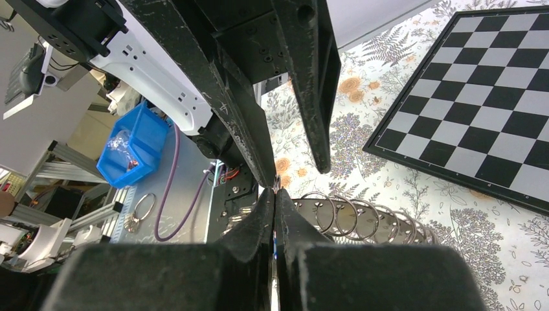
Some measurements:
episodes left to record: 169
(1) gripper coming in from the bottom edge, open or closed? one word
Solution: Closed
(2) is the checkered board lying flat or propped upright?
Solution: Lying flat
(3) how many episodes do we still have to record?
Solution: There are 169 episodes left to record.
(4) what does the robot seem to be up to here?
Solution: Unclear, maybe bringing two grippers' tips together
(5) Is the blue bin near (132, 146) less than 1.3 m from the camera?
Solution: Yes.
